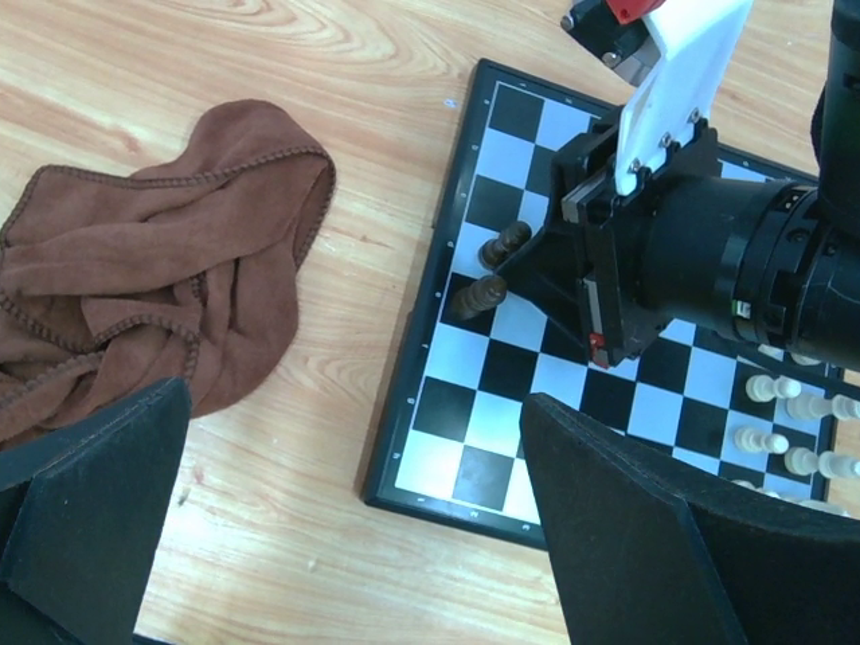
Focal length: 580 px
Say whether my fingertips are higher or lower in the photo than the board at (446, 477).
higher
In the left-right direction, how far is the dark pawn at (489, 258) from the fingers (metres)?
0.075 right
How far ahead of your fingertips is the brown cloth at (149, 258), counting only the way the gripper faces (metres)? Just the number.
0.135
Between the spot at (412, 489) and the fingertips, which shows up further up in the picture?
the fingertips
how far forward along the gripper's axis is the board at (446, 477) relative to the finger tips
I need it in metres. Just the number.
0.064
